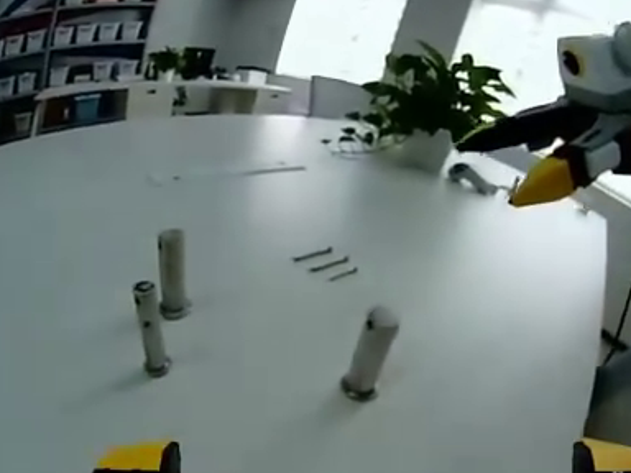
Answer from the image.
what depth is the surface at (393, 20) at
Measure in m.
2.86m
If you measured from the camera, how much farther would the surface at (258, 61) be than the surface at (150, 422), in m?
4.27m
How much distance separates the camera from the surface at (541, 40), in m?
1.85m
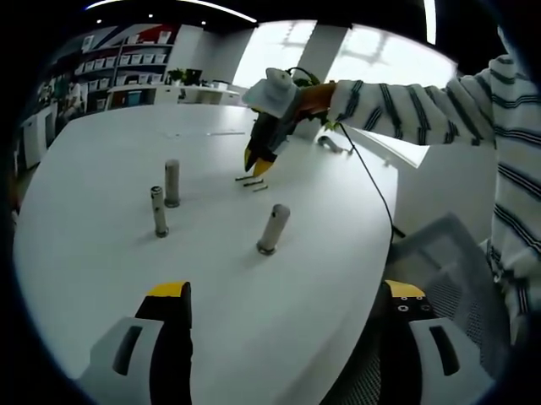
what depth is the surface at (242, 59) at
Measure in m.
3.14m
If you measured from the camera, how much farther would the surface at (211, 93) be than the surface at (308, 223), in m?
2.48m
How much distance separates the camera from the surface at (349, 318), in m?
0.17m
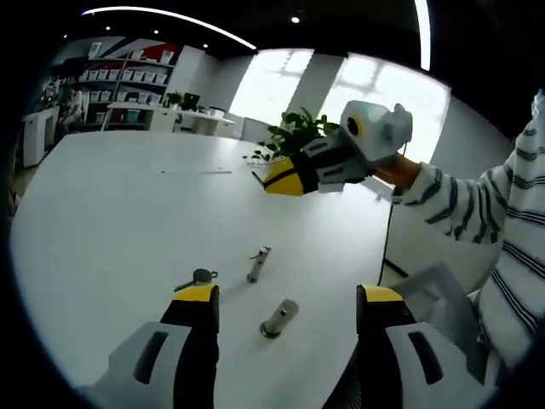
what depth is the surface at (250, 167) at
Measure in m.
0.76m
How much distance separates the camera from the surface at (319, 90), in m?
2.42m
